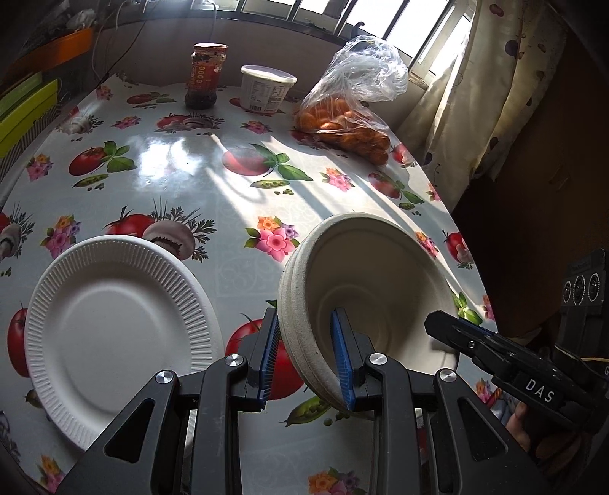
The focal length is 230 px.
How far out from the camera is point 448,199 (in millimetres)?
559

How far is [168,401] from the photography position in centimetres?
5.4

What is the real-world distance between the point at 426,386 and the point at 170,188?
0.284 m

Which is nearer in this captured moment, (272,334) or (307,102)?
(272,334)

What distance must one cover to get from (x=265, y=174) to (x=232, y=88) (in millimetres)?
392

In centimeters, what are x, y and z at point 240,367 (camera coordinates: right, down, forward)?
(-2.2, 4.0, 7.5)

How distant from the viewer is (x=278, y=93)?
0.382 metres

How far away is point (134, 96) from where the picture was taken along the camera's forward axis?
331mm

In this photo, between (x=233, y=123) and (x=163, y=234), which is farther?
(x=233, y=123)

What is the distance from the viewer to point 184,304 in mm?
148

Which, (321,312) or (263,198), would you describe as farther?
(263,198)

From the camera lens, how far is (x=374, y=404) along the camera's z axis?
65mm

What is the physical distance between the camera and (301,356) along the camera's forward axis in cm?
9.1

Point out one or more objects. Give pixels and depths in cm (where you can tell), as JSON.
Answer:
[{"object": "white tub", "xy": [267, 88], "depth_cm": 36.2}, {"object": "table", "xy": [183, 160], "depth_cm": 26.2}, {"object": "curtain", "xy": [476, 95]}, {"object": "red-lidded jar", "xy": [206, 76], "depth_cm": 30.5}, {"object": "white ribbed paper plate", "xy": [114, 328], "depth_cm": 12.4}]

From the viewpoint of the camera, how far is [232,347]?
0.167m

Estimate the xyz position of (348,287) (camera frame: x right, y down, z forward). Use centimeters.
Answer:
(3.3, 2.4, 16.9)

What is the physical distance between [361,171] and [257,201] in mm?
228
